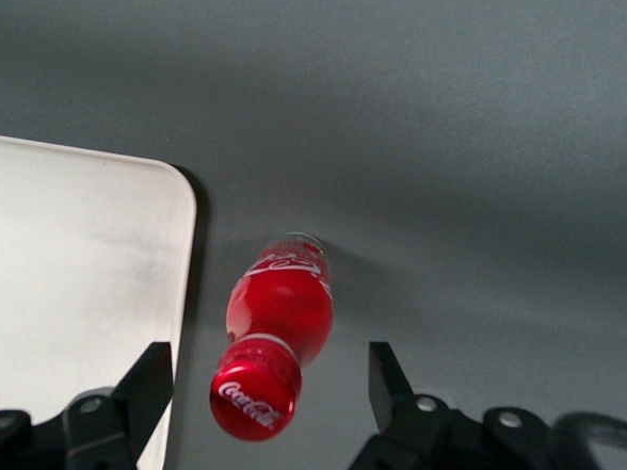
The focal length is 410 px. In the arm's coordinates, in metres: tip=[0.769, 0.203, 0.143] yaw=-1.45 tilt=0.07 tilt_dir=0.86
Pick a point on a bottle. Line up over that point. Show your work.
Bottle: at (278, 326)
Going straight down, the gripper lands at: (264, 355)
Offset right in the image ≈ 0.007 m
Offset up in the image ≈ 0.014 m
Image right, in the arm's axes = (cos(yaw), sin(yaw)) = (cos(-1.45), sin(-1.45)) = (0.121, -0.993)
Image up, in the arm's axes = (-sin(yaw), cos(yaw)) = (0.993, 0.121)
Move = offset right * image right + offset up * image up = 0.007 * (0.121, -0.993) + 0.014 * (0.993, 0.121) = (0.015, -0.005) m
New position = tip + move = (0.769, 0.203) + (0.015, -0.005) = (0.784, 0.198) m
Distance to move = sqrt(0.015^2 + (-0.005)^2) = 0.016 m
Lined up before moving (within 0.02 m)? 0.016 < 0.02, so yes
